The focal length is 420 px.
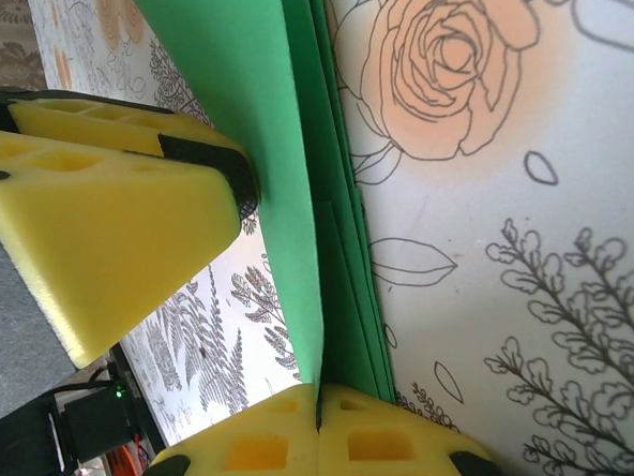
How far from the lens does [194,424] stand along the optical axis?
24.0cm

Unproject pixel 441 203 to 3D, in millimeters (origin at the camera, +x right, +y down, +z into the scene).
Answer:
(18, -5, 61)

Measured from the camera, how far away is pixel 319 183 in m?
0.080

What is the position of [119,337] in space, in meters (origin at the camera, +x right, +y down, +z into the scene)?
(-0.035, 0.018, 0.074)

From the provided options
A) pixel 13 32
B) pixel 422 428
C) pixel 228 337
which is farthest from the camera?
pixel 13 32

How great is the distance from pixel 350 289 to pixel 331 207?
0.016 meters

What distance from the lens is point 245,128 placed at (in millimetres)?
94

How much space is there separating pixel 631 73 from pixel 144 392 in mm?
441

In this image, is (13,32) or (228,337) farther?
(13,32)

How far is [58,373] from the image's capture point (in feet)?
0.237

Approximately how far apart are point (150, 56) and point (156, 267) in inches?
4.29

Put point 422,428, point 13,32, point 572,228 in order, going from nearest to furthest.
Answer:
point 572,228 → point 422,428 → point 13,32

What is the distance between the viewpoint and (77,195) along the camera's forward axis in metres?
0.065

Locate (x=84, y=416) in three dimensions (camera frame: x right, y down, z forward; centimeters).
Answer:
(-22.9, 17.5, 40.1)

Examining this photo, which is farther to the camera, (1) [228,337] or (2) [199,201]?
(1) [228,337]

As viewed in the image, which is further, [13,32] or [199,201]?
[13,32]

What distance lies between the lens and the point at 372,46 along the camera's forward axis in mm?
65

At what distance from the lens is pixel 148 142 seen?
10.1 centimetres

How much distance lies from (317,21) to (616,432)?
7.3 centimetres

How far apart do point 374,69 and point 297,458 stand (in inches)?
2.37

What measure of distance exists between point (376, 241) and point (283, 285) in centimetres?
3.3

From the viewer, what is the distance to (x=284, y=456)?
0.223 ft

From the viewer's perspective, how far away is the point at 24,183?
2.42 inches
